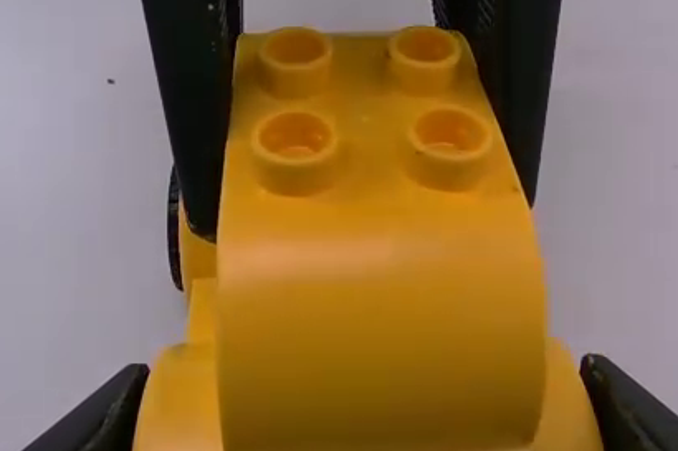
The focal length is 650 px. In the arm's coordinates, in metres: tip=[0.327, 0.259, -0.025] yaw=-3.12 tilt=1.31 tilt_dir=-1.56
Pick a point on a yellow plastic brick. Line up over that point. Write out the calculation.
Yellow plastic brick: at (381, 266)
Going straight down, the gripper lands at: (368, 397)
Offset right in the picture ≈ 0.000 m
Offset up in the picture ≈ -0.007 m (measured parallel to the ground, though from here the point appears above the landing spot)
Picture right, in the arm's axes = (cos(yaw), sin(yaw)) = (cos(-3.12), sin(-3.12)) = (-1.000, -0.022)
Picture up, in the arm's axes = (-sin(yaw), cos(yaw)) = (0.022, -1.000)
Move = offset right × picture right + offset up × picture up = 0.000 × (-1.000, -0.022) + (-0.007) × (0.022, -1.000) = (0.000, 0.007) m
New position = tip + move = (0.327, 0.259) + (0.000, 0.007) = (0.327, 0.266) m
Distance to move = √(0.000² + 0.007²) = 0.007 m
Already lined up (within 0.02 m)? 0.007 < 0.02, so yes
